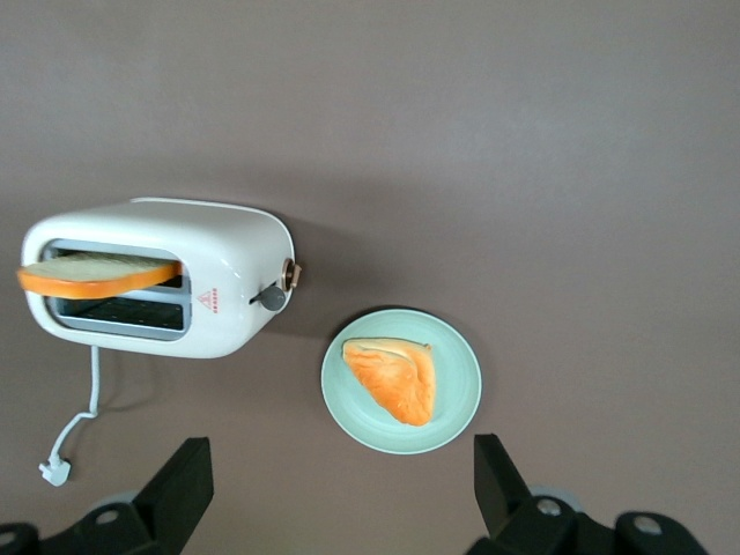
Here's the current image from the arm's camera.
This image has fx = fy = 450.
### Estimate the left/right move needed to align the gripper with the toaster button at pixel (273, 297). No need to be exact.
left 9 cm

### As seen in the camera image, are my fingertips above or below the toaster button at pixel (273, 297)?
below

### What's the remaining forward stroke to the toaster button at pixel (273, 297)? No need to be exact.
27 cm

